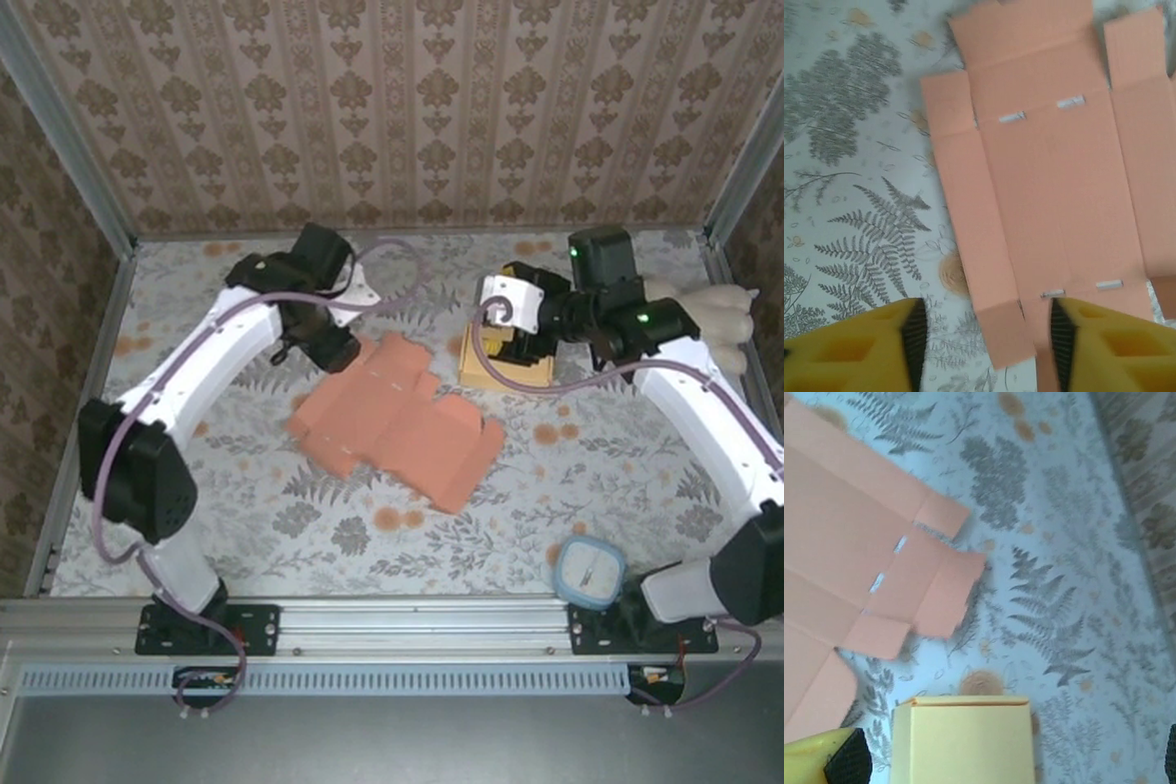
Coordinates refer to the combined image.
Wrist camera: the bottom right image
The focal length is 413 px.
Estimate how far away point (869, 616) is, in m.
0.34
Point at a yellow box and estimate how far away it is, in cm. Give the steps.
Pixel: (964, 780)
Endpoints: (892, 769), (1034, 769)
Apparent size = 1034 − 892 = 142 px
Real size ≈ 11.0 cm
Depth = focal length × real size / apparent size = 413 × 11.0 / 142 = 32.0 cm
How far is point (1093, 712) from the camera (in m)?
0.43
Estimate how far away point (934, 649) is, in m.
0.36
